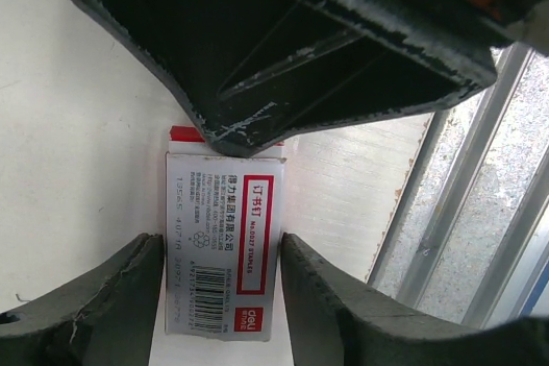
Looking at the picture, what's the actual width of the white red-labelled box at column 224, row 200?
around 0.038 metres
